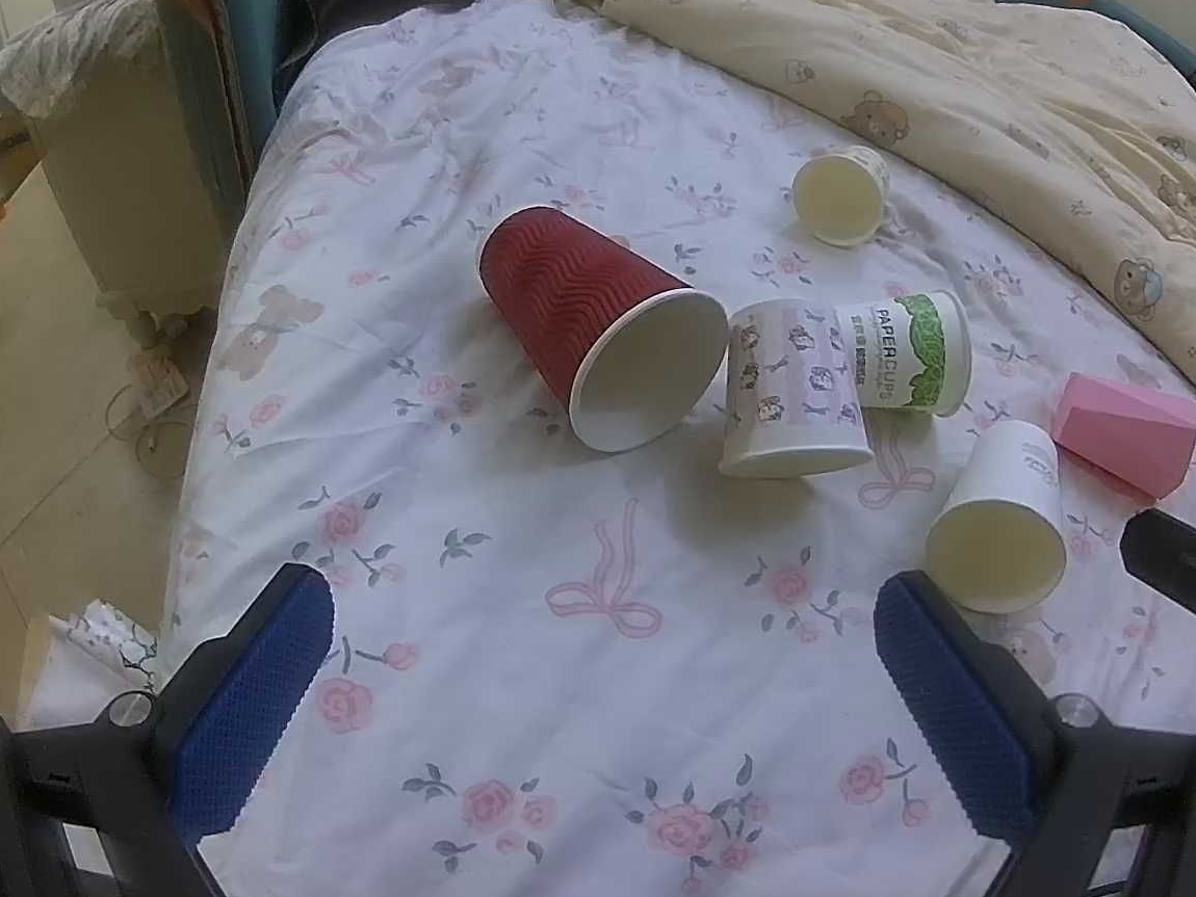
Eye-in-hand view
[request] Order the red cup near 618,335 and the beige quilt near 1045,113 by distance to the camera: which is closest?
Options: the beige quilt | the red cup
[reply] the red cup
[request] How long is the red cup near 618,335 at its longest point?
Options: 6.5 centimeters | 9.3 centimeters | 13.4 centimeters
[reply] 13.4 centimeters
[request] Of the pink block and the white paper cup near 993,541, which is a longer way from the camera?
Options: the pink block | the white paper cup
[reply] the pink block
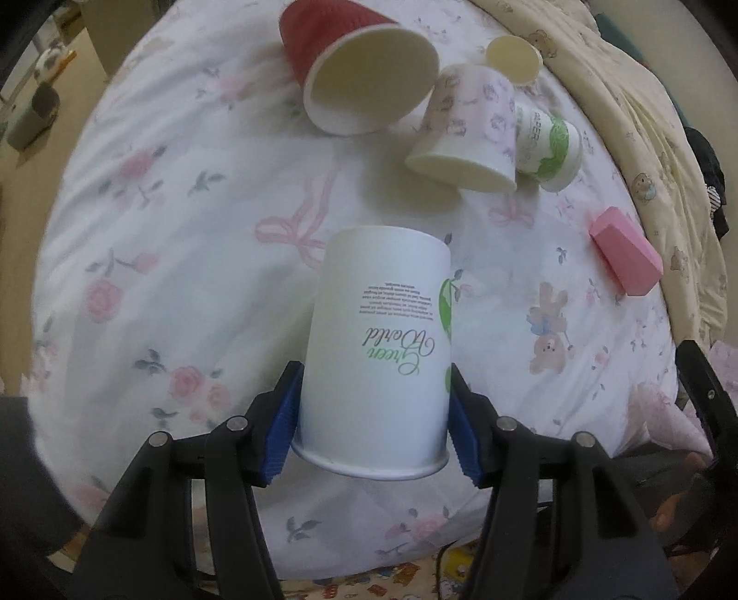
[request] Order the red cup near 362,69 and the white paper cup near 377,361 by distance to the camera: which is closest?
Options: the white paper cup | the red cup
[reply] the white paper cup
